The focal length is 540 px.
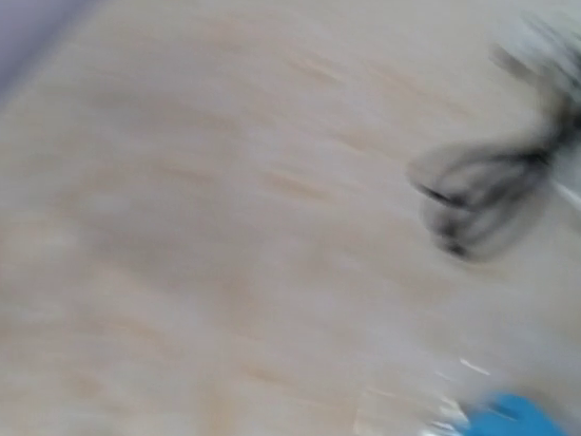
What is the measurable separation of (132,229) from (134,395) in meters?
0.143

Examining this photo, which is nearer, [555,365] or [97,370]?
[555,365]

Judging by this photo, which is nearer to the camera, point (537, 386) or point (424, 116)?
point (537, 386)

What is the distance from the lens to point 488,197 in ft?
1.046

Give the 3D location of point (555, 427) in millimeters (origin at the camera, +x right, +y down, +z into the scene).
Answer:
(119, 94, 219)

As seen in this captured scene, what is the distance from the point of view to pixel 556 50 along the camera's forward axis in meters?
0.333

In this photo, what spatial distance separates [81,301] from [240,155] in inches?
6.63

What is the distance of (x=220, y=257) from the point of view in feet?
1.216

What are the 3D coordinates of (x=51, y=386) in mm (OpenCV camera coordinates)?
(-169, 120, 353)

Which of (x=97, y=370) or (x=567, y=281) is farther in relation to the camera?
(x=97, y=370)

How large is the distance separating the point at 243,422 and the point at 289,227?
133 mm

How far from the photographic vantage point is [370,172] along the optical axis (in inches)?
14.49

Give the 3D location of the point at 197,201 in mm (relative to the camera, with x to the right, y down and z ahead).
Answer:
(-72, -13, 413)

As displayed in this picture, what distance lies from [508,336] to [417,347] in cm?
4.9

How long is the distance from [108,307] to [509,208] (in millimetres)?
283

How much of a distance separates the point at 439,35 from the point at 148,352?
1.106 feet

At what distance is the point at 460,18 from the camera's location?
0.434 meters

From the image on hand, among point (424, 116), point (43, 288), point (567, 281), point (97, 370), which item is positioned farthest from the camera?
point (43, 288)

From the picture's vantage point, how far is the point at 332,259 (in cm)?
33.7

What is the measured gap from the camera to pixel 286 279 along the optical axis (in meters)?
0.340

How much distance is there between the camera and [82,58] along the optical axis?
65.9 centimetres

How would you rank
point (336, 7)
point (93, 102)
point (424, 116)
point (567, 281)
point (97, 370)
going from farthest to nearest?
1. point (93, 102)
2. point (336, 7)
3. point (424, 116)
4. point (97, 370)
5. point (567, 281)

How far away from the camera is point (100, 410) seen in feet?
1.075
